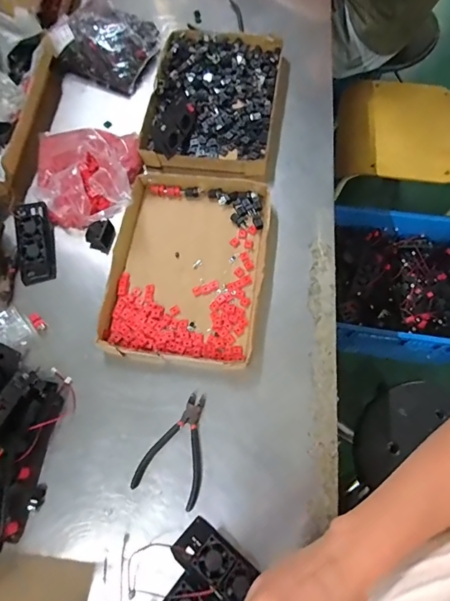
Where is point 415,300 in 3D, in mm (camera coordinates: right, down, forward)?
(590, 1, 1257)

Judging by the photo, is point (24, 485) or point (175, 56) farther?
point (175, 56)

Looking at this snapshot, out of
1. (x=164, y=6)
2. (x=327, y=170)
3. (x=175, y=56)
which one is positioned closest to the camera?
(x=327, y=170)

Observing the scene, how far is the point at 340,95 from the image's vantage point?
4.286 ft

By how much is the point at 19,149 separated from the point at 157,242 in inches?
12.02

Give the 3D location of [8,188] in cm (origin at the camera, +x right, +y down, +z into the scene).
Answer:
(-37.7, -19.5, 70.8)

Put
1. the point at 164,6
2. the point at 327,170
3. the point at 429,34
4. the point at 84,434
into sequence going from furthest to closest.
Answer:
1. the point at 429,34
2. the point at 164,6
3. the point at 327,170
4. the point at 84,434

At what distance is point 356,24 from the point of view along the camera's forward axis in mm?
1088

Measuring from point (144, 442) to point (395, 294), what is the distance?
3.072ft

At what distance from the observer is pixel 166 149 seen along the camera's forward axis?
2.288ft

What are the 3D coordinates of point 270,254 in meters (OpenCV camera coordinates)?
(0.074, -0.075, 0.660)

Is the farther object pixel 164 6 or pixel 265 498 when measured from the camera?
pixel 164 6

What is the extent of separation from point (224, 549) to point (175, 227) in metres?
0.480

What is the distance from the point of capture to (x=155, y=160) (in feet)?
2.412

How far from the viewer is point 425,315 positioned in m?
1.250

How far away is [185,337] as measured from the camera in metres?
0.617

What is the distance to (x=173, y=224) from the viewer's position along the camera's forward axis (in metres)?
0.694

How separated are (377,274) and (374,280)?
22mm

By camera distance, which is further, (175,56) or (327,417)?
(175,56)

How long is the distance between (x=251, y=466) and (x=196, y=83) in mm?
700

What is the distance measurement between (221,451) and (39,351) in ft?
1.064

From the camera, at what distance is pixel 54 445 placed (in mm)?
585

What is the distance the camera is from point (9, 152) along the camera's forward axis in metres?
0.703
